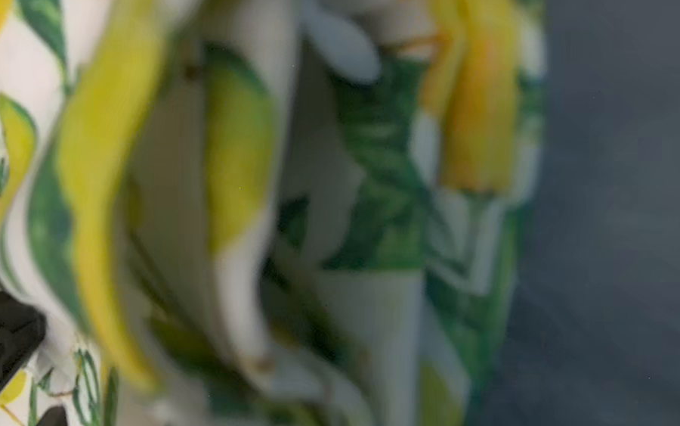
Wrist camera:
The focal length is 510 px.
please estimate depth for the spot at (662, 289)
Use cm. The camera is 7.9 cm from the spot at (662, 289).
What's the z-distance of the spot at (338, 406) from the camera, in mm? 70 mm.
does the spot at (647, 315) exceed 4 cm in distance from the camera Yes
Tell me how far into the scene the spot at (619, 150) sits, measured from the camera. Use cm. Its depth is about 7.9 cm.
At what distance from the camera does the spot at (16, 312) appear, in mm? Roughly 126 mm from the viewpoint.
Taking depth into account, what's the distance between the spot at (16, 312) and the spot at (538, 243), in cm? Around 12.3 cm, point to point.
